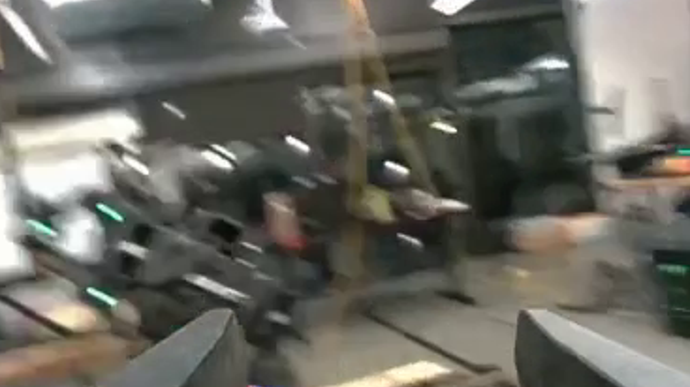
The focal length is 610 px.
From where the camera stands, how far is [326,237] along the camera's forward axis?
400.0 cm

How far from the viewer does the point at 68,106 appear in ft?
13.172

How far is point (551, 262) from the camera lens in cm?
505.9

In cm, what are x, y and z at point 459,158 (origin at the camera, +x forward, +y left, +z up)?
(491.5, -91.0, 26.9)

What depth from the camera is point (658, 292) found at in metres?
3.180

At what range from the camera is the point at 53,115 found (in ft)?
13.074

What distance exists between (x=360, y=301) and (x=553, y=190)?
1.892m

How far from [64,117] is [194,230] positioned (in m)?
3.830

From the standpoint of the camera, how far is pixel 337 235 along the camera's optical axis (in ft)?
13.420

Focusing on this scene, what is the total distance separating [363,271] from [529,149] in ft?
5.776

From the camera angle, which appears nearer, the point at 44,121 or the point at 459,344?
the point at 459,344

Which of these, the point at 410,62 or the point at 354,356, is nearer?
the point at 354,356

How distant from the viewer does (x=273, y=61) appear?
4438mm

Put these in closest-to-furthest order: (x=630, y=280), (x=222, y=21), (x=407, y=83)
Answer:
(x=630, y=280) < (x=222, y=21) < (x=407, y=83)

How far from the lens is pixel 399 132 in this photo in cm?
472.8

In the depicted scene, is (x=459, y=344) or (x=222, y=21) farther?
(x=222, y=21)

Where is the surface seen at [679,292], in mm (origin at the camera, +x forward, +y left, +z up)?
(3070, -1690, -500)

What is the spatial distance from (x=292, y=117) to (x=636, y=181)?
2.303m

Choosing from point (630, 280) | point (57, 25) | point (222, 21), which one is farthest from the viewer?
point (222, 21)

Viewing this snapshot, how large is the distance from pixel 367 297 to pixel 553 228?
66.79 inches

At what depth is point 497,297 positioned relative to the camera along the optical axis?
449.4 cm

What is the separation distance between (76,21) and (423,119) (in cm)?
256.1

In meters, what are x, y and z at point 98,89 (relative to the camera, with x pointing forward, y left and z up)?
(4.076, 1.635, 0.688)
